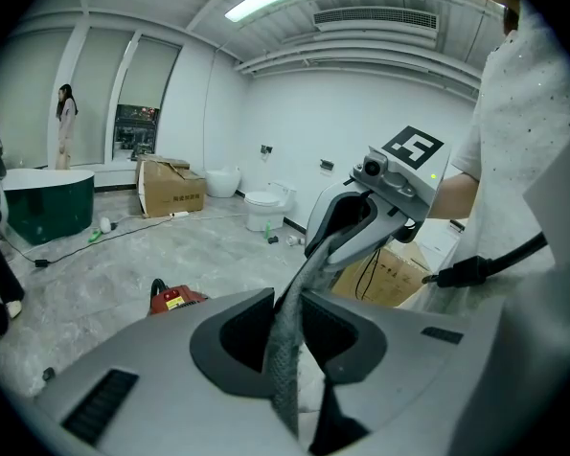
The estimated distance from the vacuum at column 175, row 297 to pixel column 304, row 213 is 192.6 cm.
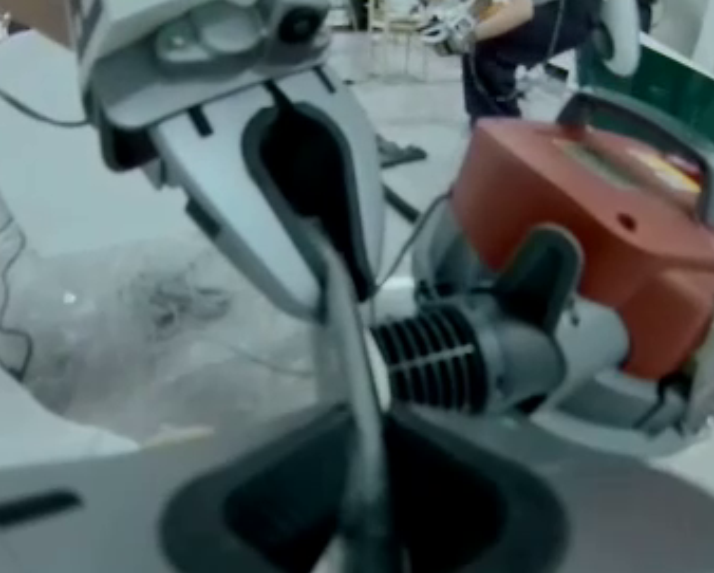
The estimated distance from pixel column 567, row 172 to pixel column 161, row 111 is 18.9 cm.
